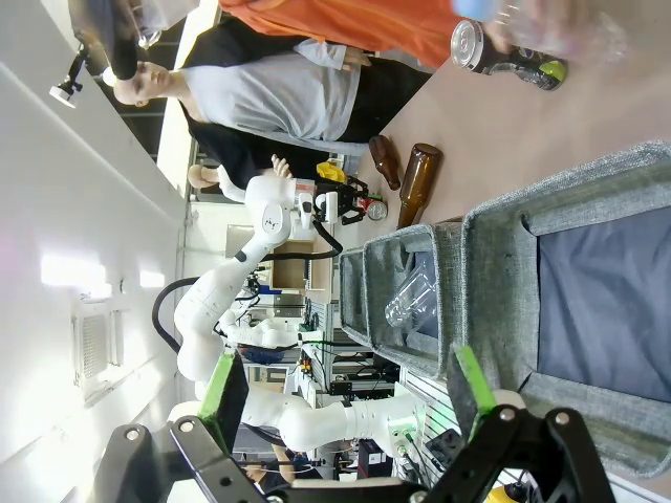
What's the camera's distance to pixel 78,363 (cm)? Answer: The camera is 235.1 centimetres from pixel 78,363.
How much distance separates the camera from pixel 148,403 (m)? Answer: 3.829 metres or so.
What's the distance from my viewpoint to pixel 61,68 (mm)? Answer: The depth is 1814 millimetres.
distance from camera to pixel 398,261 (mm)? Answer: The camera is 765 millimetres from pixel 398,261.
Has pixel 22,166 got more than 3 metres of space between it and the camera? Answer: nope
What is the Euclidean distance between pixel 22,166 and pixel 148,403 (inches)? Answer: Approximately 123.8 inches.
